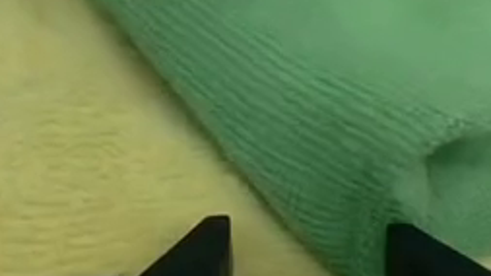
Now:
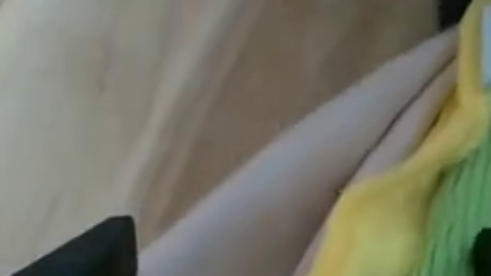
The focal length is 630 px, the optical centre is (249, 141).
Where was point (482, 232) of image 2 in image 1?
on the gripper
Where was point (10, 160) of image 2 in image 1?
out of view
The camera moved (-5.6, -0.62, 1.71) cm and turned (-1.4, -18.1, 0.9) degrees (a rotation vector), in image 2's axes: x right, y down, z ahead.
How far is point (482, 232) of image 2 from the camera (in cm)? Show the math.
Match in image 1: it moves with the camera, so can't triangulate
Depth by eye ≈ 10.7 cm
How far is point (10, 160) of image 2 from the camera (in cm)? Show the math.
Match in image 1: out of view, so can't triangulate
Depth by eye ≈ 13.5 cm
